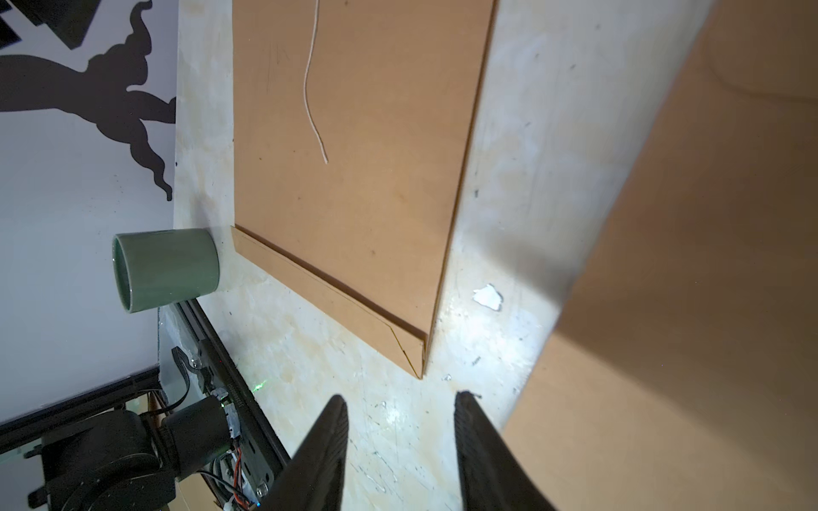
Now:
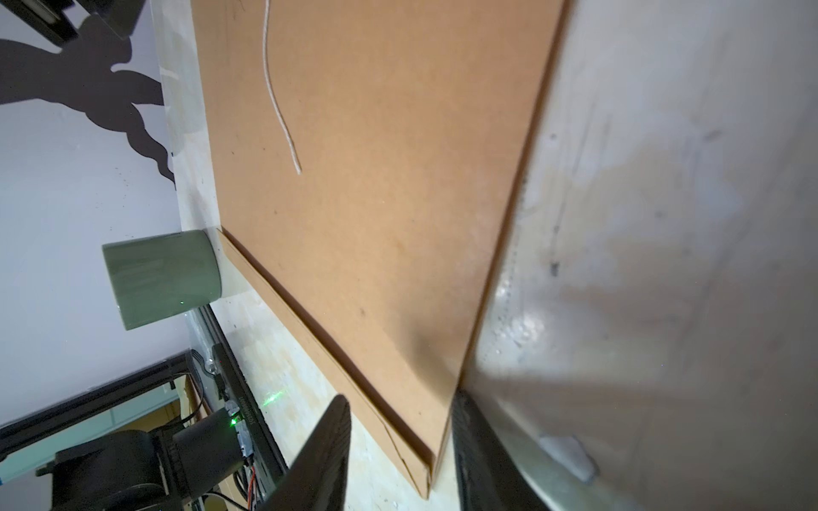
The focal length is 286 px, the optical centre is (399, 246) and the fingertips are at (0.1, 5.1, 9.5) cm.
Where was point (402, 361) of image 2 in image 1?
[403, 275]
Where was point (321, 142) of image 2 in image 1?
[347, 140]
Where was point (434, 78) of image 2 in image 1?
[424, 96]
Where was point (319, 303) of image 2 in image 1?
[335, 259]
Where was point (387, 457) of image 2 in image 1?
[387, 358]
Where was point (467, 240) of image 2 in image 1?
[444, 182]
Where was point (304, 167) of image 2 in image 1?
[331, 158]
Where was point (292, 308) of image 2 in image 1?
[309, 270]
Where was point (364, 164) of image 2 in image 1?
[379, 149]
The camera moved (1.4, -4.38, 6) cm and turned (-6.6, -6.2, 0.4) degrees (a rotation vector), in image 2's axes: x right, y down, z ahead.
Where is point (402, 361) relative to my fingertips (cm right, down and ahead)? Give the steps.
Same point in image 1: (403, 275)
Lens distortion: small
Without the rotation = (403, 275) rotated by (6.6, 6.2, -0.4) degrees = (434, 242)
Shift in y = 242 - 361 = -119 px
Pixels from centre = 242 - 246 = -4 px
Depth = (focal length * move down - pixels from centre * move ahead) / shift = (286 * (-4.38) - (-4) * 6) / (-119) = (-1252.68 - (-24)) / (-119) = -1228.68 / (-119) = 10.3 cm
Right of the camera ~ 0.1 cm
Down from the camera ~ 3.9 cm
Offset = (right, down, depth) - fingertips = (0.1, 3.9, 10.3) - (0.1, 5.1, 9.5) = (0.0, -1.2, 0.8) cm
Between the fingers? maybe
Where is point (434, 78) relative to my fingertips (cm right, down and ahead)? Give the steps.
Same point in image 1: (424, 96)
Lens distortion: small, but non-square pixels can throw off triangulation
Depth ~ 7.7 cm
Right of the camera ~ 1.0 cm
Down from the camera ~ -4.2 cm
Offset = (right, down, depth) - fingertips = (1.0, -4.2, 7.7) - (0.1, 5.1, 9.5) = (0.9, -9.3, -1.8) cm
Between the fingers? no
